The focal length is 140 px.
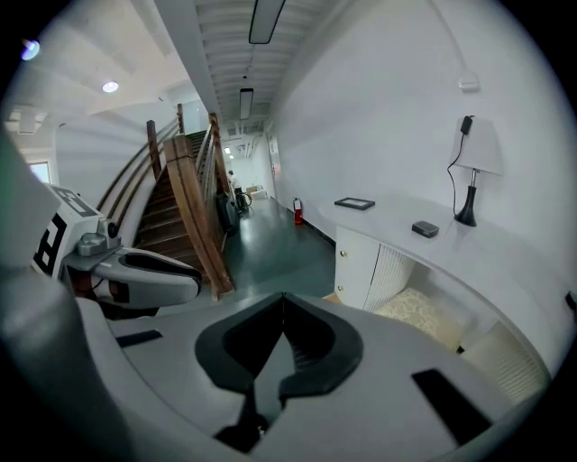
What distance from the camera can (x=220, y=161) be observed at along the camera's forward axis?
2598 mm

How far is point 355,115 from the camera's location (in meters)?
0.79

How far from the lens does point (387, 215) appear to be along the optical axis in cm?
44.6

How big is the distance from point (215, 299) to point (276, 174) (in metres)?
3.27

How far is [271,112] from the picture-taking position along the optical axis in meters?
2.66

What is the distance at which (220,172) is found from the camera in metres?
2.65

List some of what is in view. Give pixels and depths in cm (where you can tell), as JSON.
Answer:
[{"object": "small lamp", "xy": [470, 194]}, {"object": "wooden staircase", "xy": [185, 198], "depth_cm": 79.0}]

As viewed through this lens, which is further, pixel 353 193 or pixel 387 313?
pixel 353 193

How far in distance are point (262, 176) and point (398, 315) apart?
4.71 meters

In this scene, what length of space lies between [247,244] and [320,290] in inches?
51.64

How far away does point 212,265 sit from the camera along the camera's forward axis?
1.02 m

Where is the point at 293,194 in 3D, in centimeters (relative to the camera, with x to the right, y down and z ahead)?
(11.9, -65.7, 265.4)

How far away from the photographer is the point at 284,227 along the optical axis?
7.937ft

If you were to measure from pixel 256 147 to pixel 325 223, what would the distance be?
3.85m

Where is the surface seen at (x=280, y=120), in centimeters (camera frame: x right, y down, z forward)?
(-12.9, -210.3, 227.7)

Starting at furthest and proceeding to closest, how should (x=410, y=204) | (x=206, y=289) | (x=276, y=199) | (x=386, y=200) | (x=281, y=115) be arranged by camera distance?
(x=276, y=199) → (x=281, y=115) → (x=206, y=289) → (x=386, y=200) → (x=410, y=204)

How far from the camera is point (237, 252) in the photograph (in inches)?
72.96

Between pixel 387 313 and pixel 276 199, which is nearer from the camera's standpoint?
pixel 387 313
